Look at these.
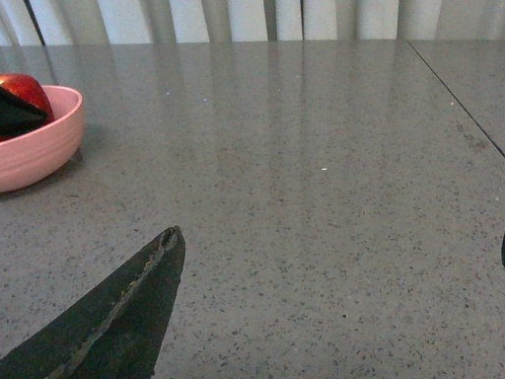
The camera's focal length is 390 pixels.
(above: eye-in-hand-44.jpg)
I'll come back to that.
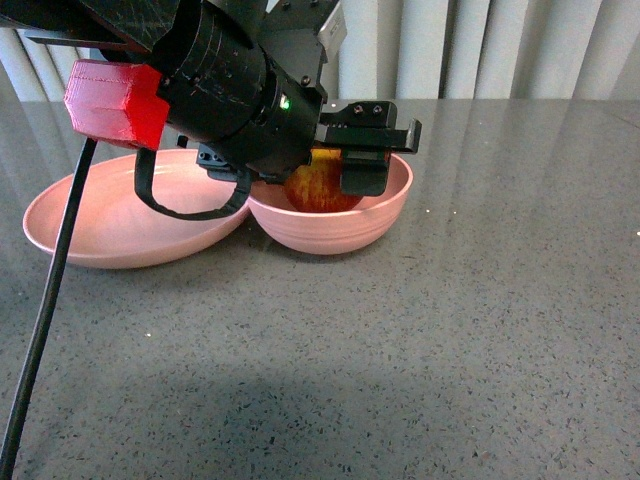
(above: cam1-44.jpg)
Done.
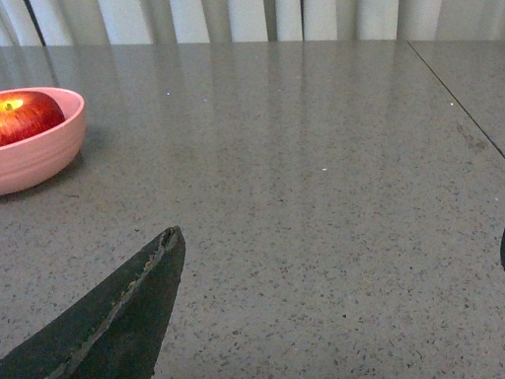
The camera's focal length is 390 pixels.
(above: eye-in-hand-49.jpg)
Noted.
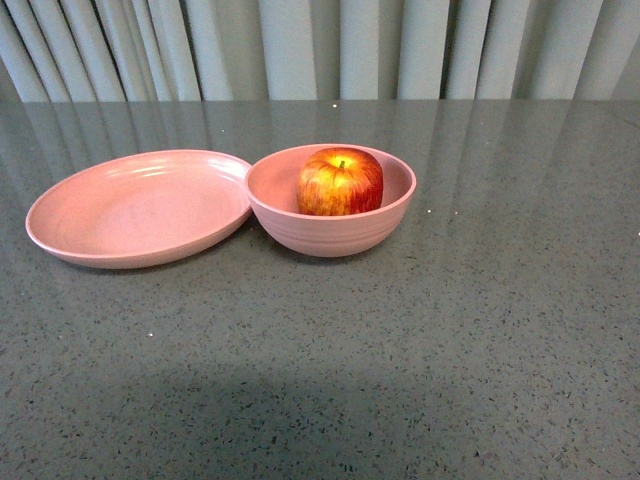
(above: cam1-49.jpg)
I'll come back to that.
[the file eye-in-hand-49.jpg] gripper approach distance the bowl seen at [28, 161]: 18 centimeters
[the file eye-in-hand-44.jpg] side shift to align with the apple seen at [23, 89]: Left 25 centimeters
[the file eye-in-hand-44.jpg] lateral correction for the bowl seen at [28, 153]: Left
